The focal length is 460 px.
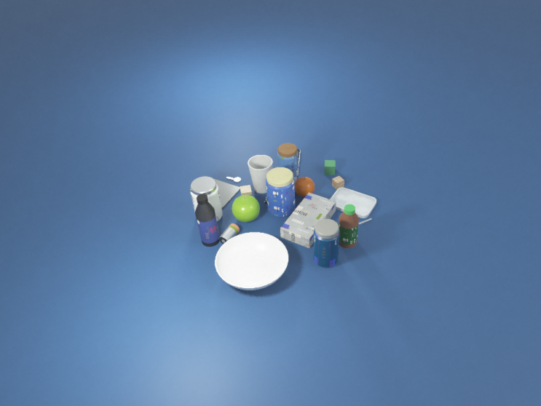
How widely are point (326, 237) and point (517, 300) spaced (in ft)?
1.638

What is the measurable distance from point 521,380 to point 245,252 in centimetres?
73.2

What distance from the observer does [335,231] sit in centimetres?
116.3

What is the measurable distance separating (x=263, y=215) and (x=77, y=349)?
0.629 metres

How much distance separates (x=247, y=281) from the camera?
3.995 feet

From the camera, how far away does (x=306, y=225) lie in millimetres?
1315

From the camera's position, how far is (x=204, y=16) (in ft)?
8.950

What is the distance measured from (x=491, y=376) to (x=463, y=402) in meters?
0.096

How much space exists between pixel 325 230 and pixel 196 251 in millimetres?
388

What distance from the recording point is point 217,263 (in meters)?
1.222

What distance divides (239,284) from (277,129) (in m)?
0.762

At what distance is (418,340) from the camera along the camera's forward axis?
106.3cm

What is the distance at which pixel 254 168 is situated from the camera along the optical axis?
1.485 m

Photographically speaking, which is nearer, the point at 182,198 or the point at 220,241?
the point at 220,241

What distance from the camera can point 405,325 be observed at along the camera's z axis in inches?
43.12

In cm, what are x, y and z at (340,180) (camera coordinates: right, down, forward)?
(22.6, -7.2, 147.2)

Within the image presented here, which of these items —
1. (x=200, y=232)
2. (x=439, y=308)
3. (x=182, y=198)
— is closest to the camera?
(x=439, y=308)

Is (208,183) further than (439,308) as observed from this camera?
Yes

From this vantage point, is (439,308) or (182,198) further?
(182,198)

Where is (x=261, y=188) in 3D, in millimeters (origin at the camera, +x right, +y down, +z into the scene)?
(-28, -48, 1472)

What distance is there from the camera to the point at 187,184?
1.549 meters

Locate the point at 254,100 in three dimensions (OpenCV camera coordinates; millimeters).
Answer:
(-68, -440, 1951)

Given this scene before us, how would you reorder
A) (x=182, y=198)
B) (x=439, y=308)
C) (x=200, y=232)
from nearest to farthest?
(x=439, y=308) → (x=200, y=232) → (x=182, y=198)
